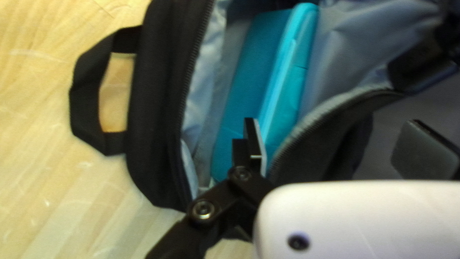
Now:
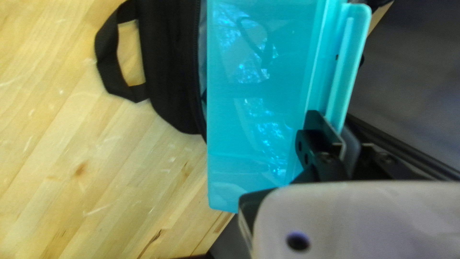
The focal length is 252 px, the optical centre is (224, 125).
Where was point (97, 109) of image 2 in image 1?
[89, 218]
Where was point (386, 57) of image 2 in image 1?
[382, 125]
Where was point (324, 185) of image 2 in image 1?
on the gripper
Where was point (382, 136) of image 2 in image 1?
hidden
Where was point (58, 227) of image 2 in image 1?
out of view
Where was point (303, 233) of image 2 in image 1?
on the gripper
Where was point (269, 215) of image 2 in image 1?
on the gripper
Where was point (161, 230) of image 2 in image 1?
out of view
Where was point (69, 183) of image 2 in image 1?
out of view
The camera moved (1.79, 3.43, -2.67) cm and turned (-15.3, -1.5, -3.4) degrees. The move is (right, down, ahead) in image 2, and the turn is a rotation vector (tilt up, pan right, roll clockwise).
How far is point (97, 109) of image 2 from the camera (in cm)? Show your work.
Match in image 1: (89, 218)
Lens distortion: small
Without the rotation = (89, 218) rotated by (15.3, 1.5, 3.4) degrees = (101, 139)
Parallax in y = 139 - 109 = 30 px
Pixels from centre = 139 - 125 = 14 px
Depth = (focal length × move down - pixels from centre × move ahead) / parallax = (252 × 3.43 - 14 × (-2.67)) / 30 = (864.36 - (-37.38)) / 30 = 901.74 / 30 = 30.1 cm
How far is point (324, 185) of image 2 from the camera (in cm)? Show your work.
Match in image 1: it moves with the camera, so can't triangulate
Estimated depth ≈ 9.2 cm
